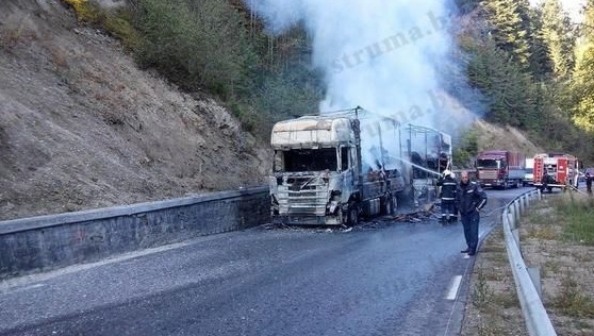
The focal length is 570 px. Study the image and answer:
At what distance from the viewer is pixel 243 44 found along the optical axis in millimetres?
27581

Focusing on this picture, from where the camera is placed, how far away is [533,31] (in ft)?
236

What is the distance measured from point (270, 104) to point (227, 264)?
1800cm

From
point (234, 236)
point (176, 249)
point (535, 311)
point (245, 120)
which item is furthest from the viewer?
point (245, 120)

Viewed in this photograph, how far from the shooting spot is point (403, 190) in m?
21.5

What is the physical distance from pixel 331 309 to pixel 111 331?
8.25ft

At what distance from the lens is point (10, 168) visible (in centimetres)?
1283

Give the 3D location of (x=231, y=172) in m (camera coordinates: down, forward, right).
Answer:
(0.18, 21.07, -2.41)

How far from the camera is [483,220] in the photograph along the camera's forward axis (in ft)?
60.3

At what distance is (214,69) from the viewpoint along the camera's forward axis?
23.7 meters

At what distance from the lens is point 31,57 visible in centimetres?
1806

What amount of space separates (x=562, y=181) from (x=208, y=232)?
1238 inches

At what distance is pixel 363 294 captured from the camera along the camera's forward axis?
25.2 ft

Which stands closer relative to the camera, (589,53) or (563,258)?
(563,258)

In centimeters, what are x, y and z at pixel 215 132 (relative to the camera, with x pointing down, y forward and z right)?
(-139, 2232, -318)

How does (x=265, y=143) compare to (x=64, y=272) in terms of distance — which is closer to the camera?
(x=64, y=272)

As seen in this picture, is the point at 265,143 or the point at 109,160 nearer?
the point at 109,160

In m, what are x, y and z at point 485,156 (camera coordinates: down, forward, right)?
(-0.81, 41.42, 13.76)

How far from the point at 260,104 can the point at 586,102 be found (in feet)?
46.4

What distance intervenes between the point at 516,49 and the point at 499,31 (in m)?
3.70

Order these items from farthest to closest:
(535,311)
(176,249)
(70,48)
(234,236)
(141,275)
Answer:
(70,48) → (234,236) → (176,249) → (141,275) → (535,311)

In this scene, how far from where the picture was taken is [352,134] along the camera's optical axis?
1737 centimetres

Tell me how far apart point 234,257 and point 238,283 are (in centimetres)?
259
